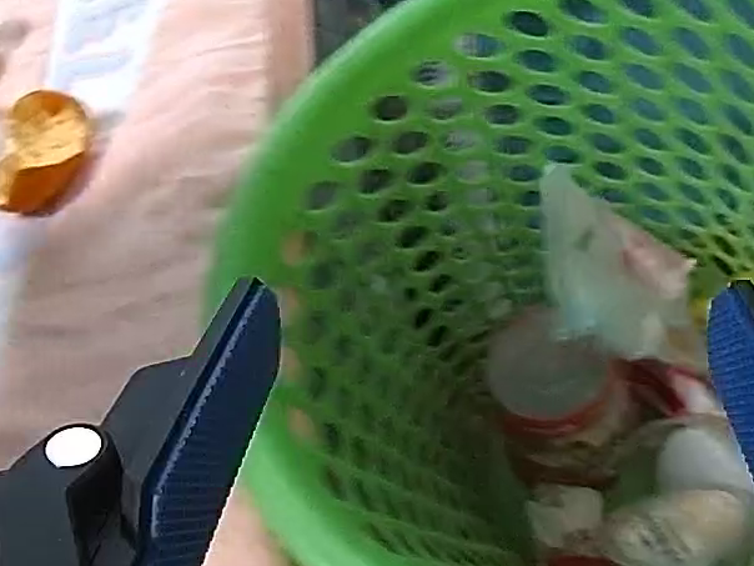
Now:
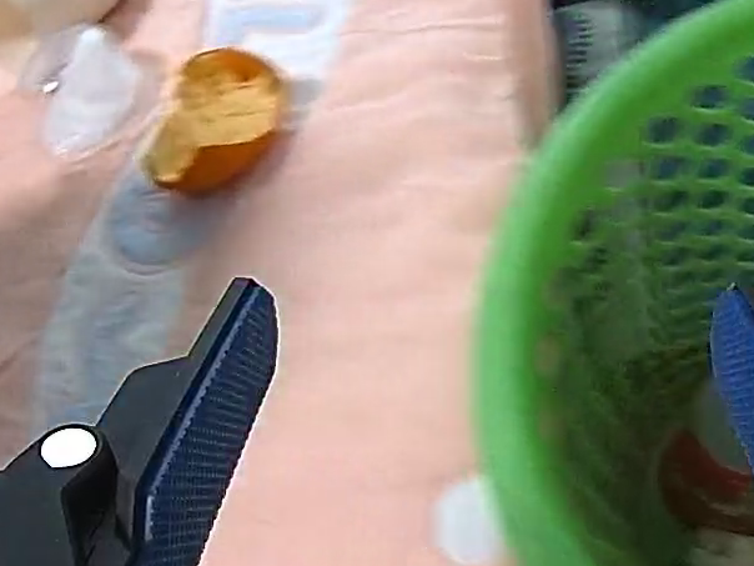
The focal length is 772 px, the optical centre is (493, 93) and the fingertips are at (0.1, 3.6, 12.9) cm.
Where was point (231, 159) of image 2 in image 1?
[48, 180]
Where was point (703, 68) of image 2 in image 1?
[448, 35]
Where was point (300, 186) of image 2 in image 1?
[101, 194]
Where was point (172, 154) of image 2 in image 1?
[3, 182]
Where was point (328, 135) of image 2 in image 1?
[124, 151]
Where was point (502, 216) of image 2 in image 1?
[240, 190]
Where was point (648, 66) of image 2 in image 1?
[382, 40]
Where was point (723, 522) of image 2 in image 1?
[553, 475]
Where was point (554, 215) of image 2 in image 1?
[284, 184]
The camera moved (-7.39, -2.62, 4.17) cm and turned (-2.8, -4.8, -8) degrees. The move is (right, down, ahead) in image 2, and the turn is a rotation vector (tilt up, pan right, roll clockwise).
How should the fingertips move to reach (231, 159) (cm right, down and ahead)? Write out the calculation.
Same point in image 1: (48, 180)
Lens distortion: too large to triangulate
Estimated depth ~ 26.0 cm
Right of the camera ~ -9.2 cm
Down from the camera ~ 2.3 cm
Offset = (right, down, depth) - fingertips = (-9.2, 2.3, 26.0) - (0.1, 3.6, 12.9) = (-9.3, -1.3, 13.1) cm
Between the fingers? no
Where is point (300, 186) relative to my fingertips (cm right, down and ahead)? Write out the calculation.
Same point in image 1: (101, 194)
Lens distortion: too large to triangulate
Estimated depth ~ 26.1 cm
Right of the camera ~ -6.7 cm
Down from the camera ~ 3.2 cm
Offset = (right, down, depth) - fingertips = (-6.7, 3.2, 26.1) - (0.1, 3.6, 12.9) = (-6.8, -0.4, 13.2) cm
Between the fingers? no
